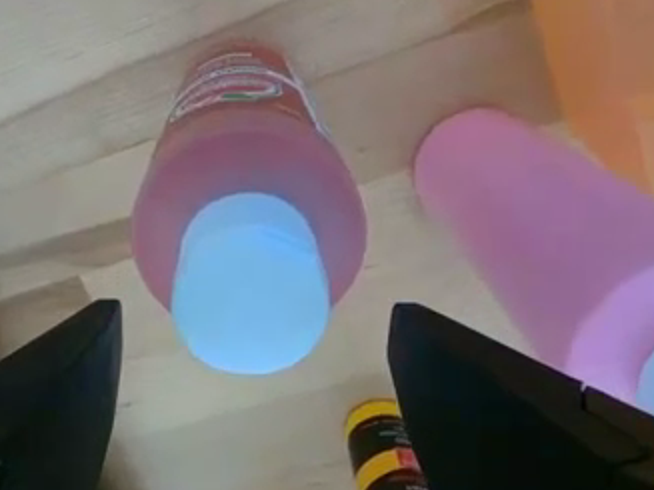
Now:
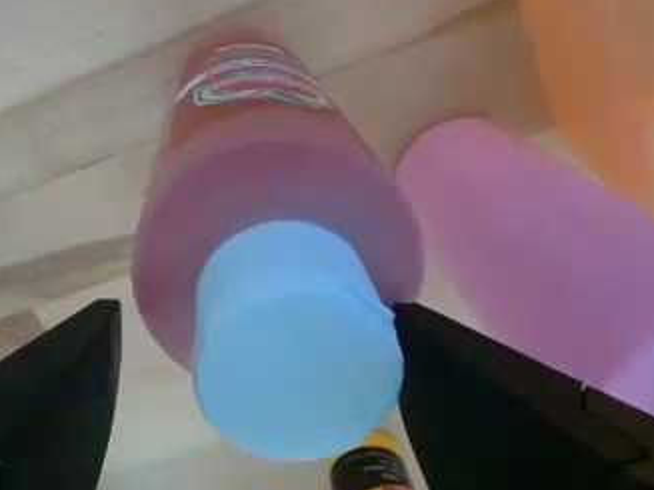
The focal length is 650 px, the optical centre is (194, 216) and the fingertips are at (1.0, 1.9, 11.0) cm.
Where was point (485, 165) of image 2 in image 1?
[496, 148]
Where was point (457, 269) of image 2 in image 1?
[467, 239]
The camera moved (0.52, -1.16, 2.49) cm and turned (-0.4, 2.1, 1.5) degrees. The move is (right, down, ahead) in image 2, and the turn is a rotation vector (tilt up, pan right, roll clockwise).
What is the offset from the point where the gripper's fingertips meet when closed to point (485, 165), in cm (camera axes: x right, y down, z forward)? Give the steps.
Match in image 1: (496, 148)
Lens distortion: small
With the camera's turn undone = (496, 148) rotated by (0.4, -2.1, -1.5) degrees = (466, 137)
Shift in y = 137 − 165 = -28 px
Pixels from centre = 137 − 216 = -79 px
Depth = (focal length × move down − pixels from centre × move ahead) / shift = (650 × (-1.16) − (-79) × 2.49) / (-28) = (-754 − (-196.71)) / (-28) = -557.29 / (-28) = 19.9 cm
Right of the camera = (x − centre x) × depth / focal length = (485 − 194) × 19.9 / 650 = 8.9 cm
Down from the camera = (y − centre y) × depth / focal length = (165 − 216) × 19.9 / 650 = -1.6 cm
From the fingertips = (right, down, depth) − fingertips = (8.9, -1.6, 19.9) − (1.0, 1.9, 11.0) = (7.9, -3.5, 8.9) cm
Between the fingers? no
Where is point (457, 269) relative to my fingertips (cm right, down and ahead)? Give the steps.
Match in image 1: (467, 239)
Lens distortion: small
With the camera's turn undone = (467, 239) rotated by (0.4, -2.1, -1.5) degrees = (440, 227)
Shift in y = 227 − 269 = -42 px
Pixels from centre = 227 − 216 = 11 px
Depth = (focal length × move down − pixels from centre × move ahead) / shift = (650 × (-1.16) − 11 × 2.49) / (-42) = (-754 − 27.39) / (-42) = -781.39 / (-42) = 18.6 cm
Right of the camera = (x − centre x) × depth / focal length = (457 − 194) × 18.6 / 650 = 7.5 cm
Down from the camera = (y − centre y) × depth / focal length = (269 − 216) × 18.6 / 650 = 1.5 cm
From the fingertips = (right, down, depth) − fingertips = (7.5, 1.5, 18.6) − (1.0, 1.9, 11.0) = (6.5, -0.4, 7.6) cm
Between the fingers? no
